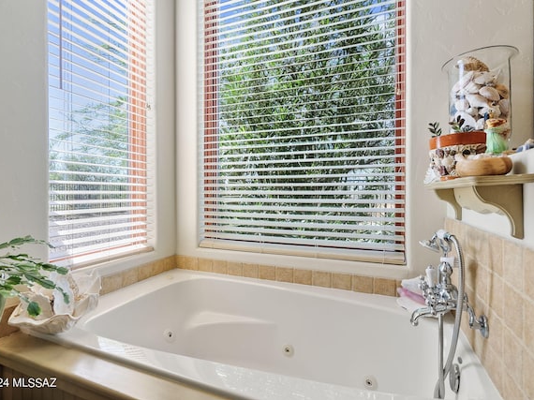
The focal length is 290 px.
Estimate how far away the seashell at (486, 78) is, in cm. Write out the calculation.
Endpoints: (474, 78), (496, 78)
Physical size ≈ 7.7 cm
Apparent size = 496 − 474 = 22 px
Distance = focal length × physical size / apparent size = 290 × 7.7 / 22 = 101.5 cm
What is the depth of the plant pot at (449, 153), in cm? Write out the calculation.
Endpoints: (425, 182), (485, 132)
Physical size ≈ 24.1 cm
Apparent size = √((485 − 425)² + (182 − 132)²) = 78 px
Distance = focal length × physical size / apparent size = 290 × 24.1 / 78 = 89.6 cm
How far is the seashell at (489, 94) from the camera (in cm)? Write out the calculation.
Endpoints: (480, 88), (500, 99)
Physical size ≈ 7.6 cm
Apparent size = √((500 − 480)² + (99 − 88)²) = 23 px
Distance = focal length × physical size / apparent size = 290 × 7.6 / 23 = 95.8 cm
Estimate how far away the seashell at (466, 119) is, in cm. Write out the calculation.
Endpoints: (456, 112), (475, 128)
Physical size ≈ 8.3 cm
Apparent size = √((475 − 456)² + (128 − 112)²) = 25 px
Distance = focal length × physical size / apparent size = 290 × 8.3 / 25 = 96.3 cm
